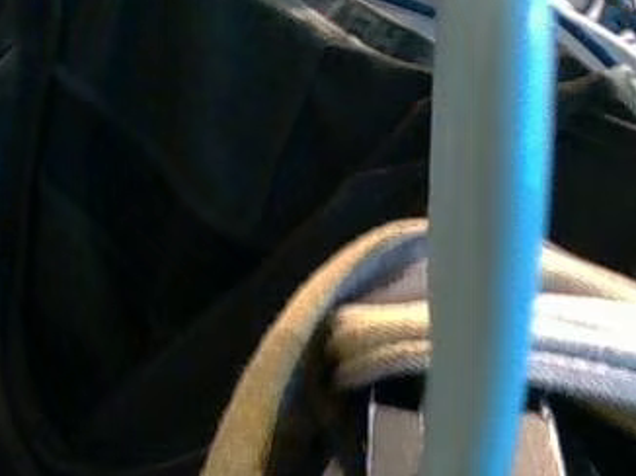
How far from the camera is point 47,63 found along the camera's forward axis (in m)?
0.375

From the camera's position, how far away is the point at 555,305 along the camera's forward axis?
0.290 feet

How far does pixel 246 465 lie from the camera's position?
0.269 feet

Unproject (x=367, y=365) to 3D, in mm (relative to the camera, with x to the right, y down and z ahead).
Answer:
(5, 14, 84)

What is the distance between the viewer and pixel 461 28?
0.150ft

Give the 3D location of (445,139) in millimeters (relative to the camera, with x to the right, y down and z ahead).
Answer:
(8, -6, 48)

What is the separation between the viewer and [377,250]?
0.099 metres

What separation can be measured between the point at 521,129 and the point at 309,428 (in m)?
0.050

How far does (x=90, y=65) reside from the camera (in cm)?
37.6

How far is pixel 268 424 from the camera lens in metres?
0.084

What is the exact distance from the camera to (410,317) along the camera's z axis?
86mm

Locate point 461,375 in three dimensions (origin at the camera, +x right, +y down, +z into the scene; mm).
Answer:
(9, 9, 50)

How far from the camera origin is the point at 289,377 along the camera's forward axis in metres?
0.087

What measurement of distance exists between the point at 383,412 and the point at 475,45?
0.143ft

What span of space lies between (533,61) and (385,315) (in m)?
0.046

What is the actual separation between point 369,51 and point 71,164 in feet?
0.489
